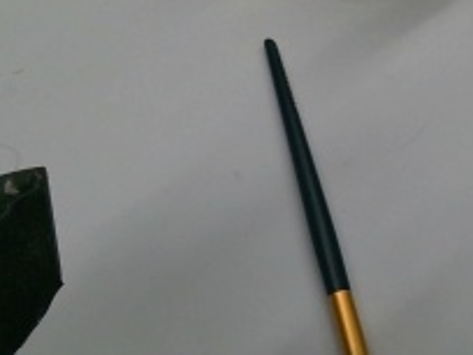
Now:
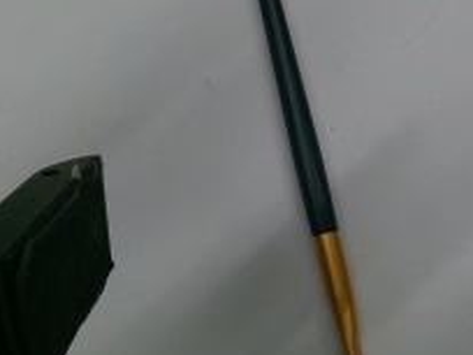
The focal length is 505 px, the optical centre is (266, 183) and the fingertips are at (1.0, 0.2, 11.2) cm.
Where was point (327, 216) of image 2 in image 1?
[341, 277]
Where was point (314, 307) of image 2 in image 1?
out of view
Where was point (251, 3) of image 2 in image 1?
[275, 118]
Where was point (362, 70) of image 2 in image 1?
[369, 164]
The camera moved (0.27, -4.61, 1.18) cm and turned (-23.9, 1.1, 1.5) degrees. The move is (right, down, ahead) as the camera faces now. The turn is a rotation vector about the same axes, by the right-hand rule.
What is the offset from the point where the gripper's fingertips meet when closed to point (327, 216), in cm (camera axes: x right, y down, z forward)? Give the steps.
In image 1: (341, 277)
Lens distortion: small
With the camera's turn undone = (341, 277) rotated by (23.9, -1.1, -1.5) degrees = (331, 61)
Disparity in y = 61 - 216 = -155 px
Pixels from centre = 61 - 183 = -122 px
Depth = (focal length · move down - pixels from centre · move ahead) / disparity = (505 · (-4.61) - (-122) · 1.18) / (-155) = (-2328.05 - (-143.96)) / (-155) = -2184.09 / (-155) = 14.1 cm
Right of the camera = (x - centre x) · depth / focal length = (327 - 266) · 14.1 / 505 = 1.7 cm
Down from the camera = (y - centre y) · depth / focal length = (216 - 183) · 14.1 / 505 = 0.9 cm
From the fingertips = (right, down, depth) - fingertips = (1.7, 0.9, 14.1) - (1.0, 0.2, 11.2) = (0.7, 0.7, 2.9) cm
Would the fingertips close on that exact spot? no
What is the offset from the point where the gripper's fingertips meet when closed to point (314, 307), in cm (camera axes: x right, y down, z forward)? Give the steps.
In image 1: out of view, so can't triangulate
Depth by eye ≈ 14.2 cm
Right of the camera = (x - centre x) · depth / focal length = (314 - 266) · 14.2 / 505 = 1.3 cm
Down from the camera = (y - centre y) · depth / focal length = (307 - 183) · 14.2 / 505 = 3.5 cm
From the fingertips = (right, down, depth) - fingertips = (1.3, 3.5, 14.2) - (1.0, 0.2, 11.2) = (0.3, 3.3, 3.0) cm
Would the fingertips close on that exact spot? no
